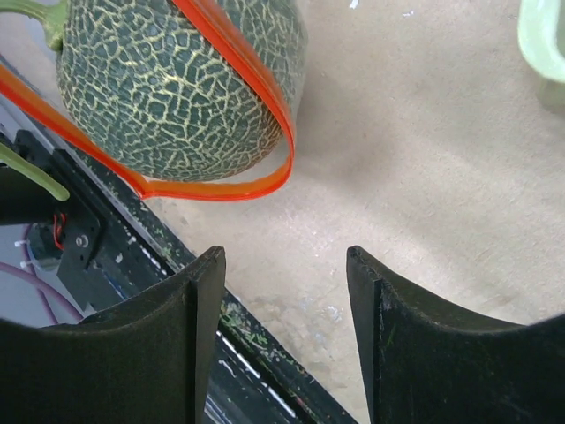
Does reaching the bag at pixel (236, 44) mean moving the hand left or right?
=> left
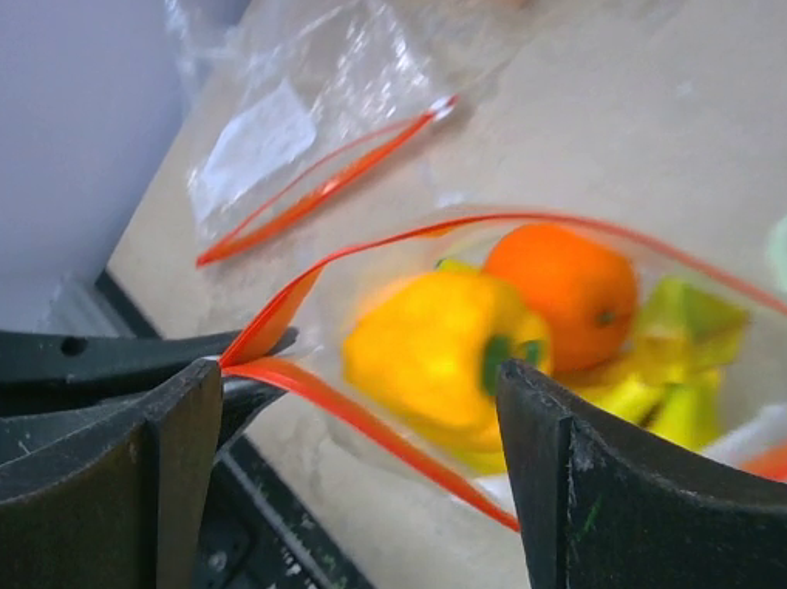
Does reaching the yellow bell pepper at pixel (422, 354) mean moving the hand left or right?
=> right
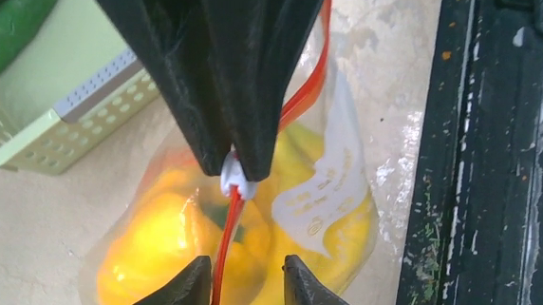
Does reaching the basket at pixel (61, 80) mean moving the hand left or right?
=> left
